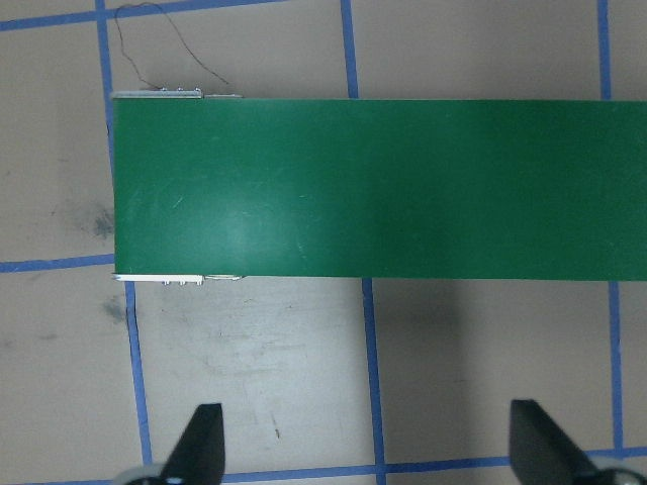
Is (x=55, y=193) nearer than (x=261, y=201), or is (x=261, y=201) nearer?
(x=261, y=201)

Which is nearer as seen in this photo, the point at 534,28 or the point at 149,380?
the point at 534,28

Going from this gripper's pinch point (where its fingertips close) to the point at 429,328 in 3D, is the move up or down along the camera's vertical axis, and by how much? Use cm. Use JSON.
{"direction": "down", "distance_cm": 2.9}

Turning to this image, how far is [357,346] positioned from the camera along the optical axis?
472 mm

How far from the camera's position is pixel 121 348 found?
481 mm

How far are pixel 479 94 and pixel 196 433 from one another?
1.390 feet

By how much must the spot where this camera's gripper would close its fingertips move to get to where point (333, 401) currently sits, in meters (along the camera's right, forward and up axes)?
(-0.007, 0.316, -0.105)

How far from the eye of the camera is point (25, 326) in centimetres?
48.3

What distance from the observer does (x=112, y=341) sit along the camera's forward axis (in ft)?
1.58

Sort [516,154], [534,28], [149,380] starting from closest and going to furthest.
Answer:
[516,154] → [534,28] → [149,380]

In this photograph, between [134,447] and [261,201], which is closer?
[261,201]

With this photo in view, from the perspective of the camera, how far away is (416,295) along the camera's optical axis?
0.47 meters

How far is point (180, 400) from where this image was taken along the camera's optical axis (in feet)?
1.58

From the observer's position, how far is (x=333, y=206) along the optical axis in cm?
39.7

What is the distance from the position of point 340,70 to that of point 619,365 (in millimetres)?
402

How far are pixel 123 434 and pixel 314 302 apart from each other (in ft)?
0.80

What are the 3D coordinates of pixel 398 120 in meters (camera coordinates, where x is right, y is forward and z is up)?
(0.060, 0.393, 0.102)

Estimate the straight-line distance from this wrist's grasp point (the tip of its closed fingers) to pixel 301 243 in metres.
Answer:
0.25

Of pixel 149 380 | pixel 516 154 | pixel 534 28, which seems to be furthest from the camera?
pixel 149 380

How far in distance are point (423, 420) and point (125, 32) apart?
490 mm

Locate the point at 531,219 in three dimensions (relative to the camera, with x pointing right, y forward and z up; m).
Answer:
(0.171, 0.394, 0.019)

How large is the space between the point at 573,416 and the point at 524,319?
0.365 feet

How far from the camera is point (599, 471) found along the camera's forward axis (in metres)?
0.11

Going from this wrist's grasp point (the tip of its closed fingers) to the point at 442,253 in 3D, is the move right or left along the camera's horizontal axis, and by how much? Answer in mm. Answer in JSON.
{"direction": "right", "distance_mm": 85}

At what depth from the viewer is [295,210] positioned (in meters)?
0.40

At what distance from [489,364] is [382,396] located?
0.11 m

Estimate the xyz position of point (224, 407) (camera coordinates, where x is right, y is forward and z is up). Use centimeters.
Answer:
(-10.6, 48.1, -17.1)
